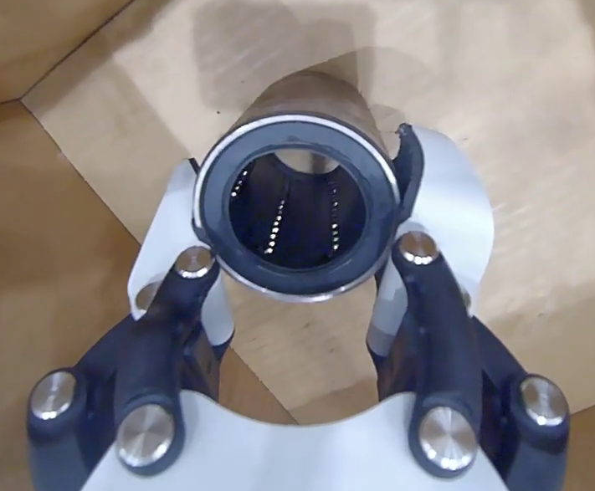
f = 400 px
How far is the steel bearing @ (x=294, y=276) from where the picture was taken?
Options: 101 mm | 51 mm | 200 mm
101 mm

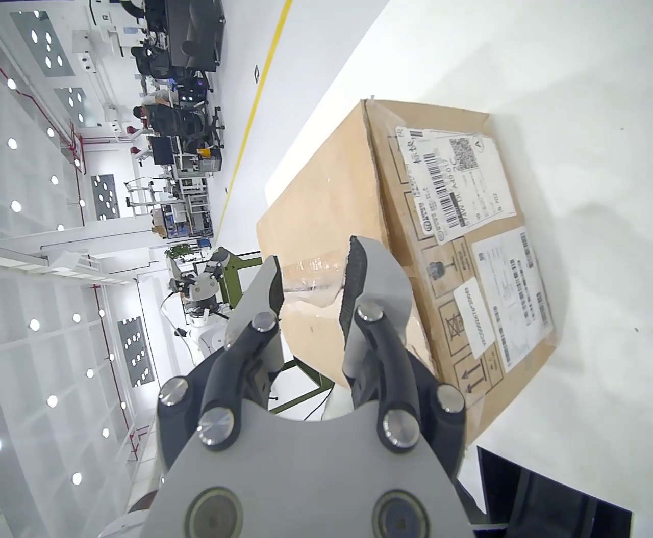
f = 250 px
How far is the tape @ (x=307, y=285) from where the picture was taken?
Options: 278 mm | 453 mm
278 mm

